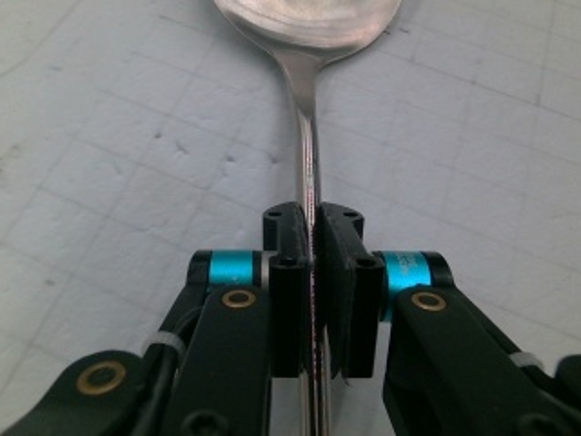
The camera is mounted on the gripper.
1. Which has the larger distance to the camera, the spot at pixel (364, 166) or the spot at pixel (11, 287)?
The spot at pixel (364, 166) is further.
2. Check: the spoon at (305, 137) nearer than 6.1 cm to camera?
No.
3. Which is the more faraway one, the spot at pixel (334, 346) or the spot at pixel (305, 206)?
I think the spot at pixel (305, 206).
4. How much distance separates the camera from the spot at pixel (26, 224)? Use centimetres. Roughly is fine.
I'd say 11 cm.
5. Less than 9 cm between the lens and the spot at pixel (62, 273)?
No.
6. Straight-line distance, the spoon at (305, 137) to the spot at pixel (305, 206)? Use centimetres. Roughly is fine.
Close to 3 cm.
